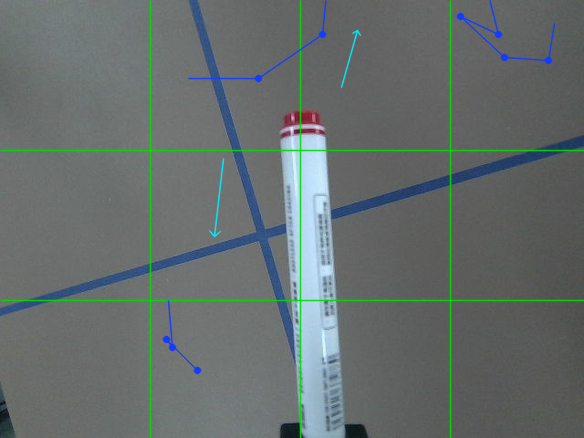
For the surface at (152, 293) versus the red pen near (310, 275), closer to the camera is the red pen near (310, 275).
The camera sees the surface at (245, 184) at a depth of 464 mm.
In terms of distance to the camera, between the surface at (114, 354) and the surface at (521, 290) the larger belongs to the surface at (114, 354).
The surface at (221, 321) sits 481 mm from the camera.
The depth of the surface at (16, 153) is 526 mm.
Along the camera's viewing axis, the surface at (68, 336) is 527 mm out.
